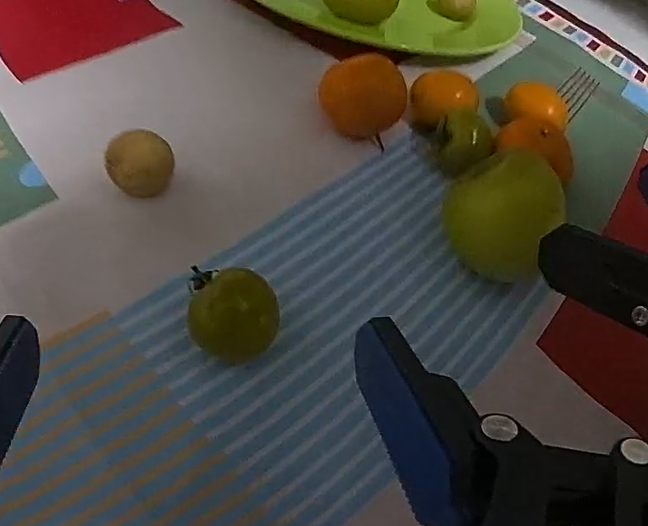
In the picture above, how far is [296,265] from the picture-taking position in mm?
192

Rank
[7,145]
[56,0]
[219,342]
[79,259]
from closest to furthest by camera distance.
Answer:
[219,342] < [79,259] < [7,145] < [56,0]

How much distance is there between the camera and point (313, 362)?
0.559 ft

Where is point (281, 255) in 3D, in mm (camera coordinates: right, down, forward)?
(-16, -3, 193)

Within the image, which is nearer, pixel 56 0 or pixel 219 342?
pixel 219 342

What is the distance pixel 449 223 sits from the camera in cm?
19.1

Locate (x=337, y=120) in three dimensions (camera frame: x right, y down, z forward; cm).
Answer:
(0.7, -6.3, 22.7)

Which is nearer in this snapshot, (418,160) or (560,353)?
(560,353)

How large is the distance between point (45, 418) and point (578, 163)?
280mm

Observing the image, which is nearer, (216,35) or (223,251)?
(223,251)

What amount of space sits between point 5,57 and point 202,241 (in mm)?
169

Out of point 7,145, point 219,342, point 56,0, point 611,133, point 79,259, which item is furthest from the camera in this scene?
point 611,133

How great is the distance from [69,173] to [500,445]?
0.191 m

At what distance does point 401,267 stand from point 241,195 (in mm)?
70

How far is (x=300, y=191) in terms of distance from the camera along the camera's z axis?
21.5 cm

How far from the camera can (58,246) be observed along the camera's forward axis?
175mm

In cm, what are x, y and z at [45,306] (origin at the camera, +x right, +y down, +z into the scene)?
(-9.4, 1.7, 16.0)

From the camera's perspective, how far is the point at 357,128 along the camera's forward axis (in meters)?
0.226

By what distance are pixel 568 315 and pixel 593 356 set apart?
0.068ft

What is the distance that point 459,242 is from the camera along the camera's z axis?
18.8 cm

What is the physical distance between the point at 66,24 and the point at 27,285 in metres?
0.180

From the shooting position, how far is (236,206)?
20.3 cm

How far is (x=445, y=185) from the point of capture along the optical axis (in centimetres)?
23.3
